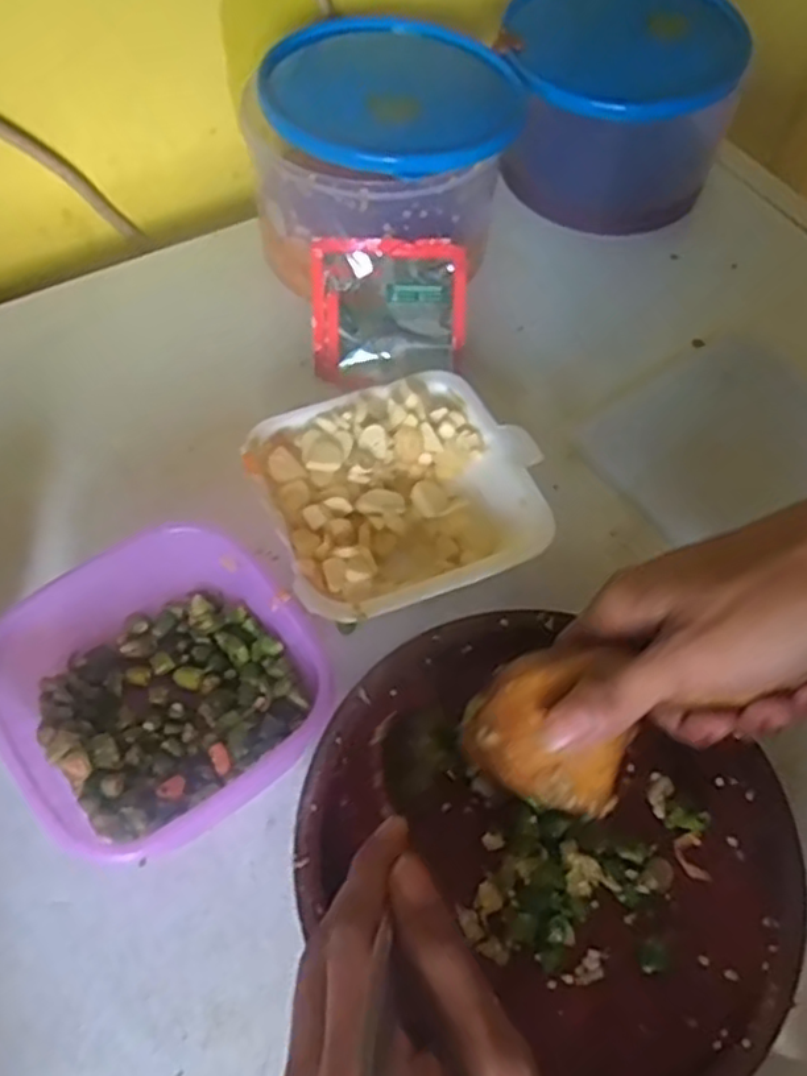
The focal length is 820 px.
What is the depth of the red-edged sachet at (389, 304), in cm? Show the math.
Opposite edges: (311, 313), (466, 313)
True size ~ 8.8 cm
Size in pixels = 466 - 311 = 155 px
Distance from the camera = focal length * true size / size in pixels = 820 * 8.8 / 155 = 46.6 cm
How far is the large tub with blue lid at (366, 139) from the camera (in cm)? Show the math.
Opposite edges: (241, 115), (524, 115)
True size ~ 16.9 cm
Size in pixels = 524 - 241 = 283 px
Distance from the camera = focal length * true size / size in pixels = 820 * 16.9 / 283 = 49.0 cm
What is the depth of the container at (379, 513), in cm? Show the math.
Opposite edges: (277, 531), (536, 444)
True size ~ 13.8 cm
Size in pixels = sqrt((536 - 277)**2 + (531 - 444)**2) = 273 px
Distance from the camera = focal length * true size / size in pixels = 820 * 13.8 / 273 = 41.5 cm
